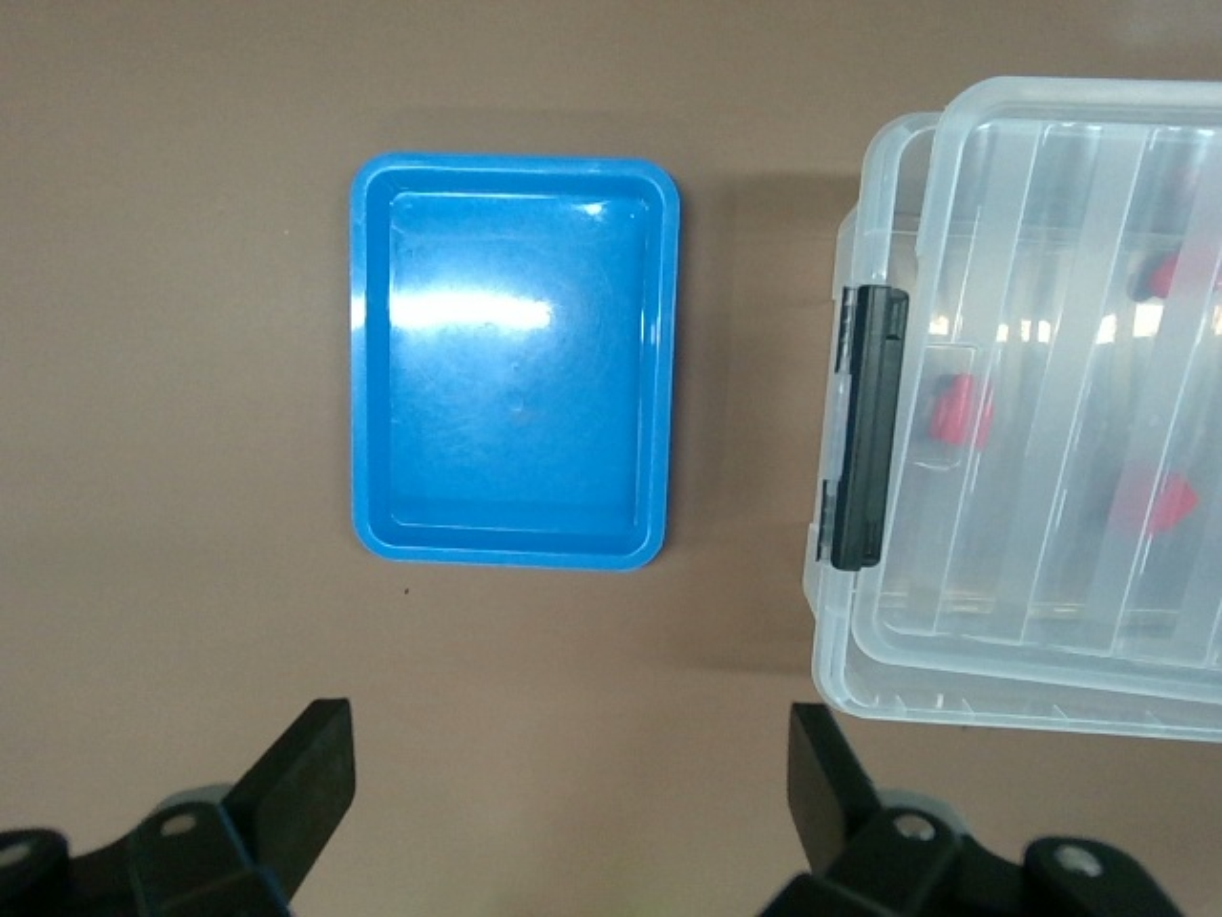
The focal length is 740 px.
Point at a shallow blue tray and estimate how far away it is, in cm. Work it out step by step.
Location: (371, 363)
Edge pixels: (506, 566), (516, 157)
Size in pixels = √((516 − 506)² + (566 − 157)²) = 409 px
True size ≈ 33.1 cm
Distance = focal length × true size ÷ size in pixels = 740 × 33.1 ÷ 409 = 59.9 cm
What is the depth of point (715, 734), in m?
0.67
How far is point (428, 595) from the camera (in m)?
0.66
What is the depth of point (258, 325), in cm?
63.2
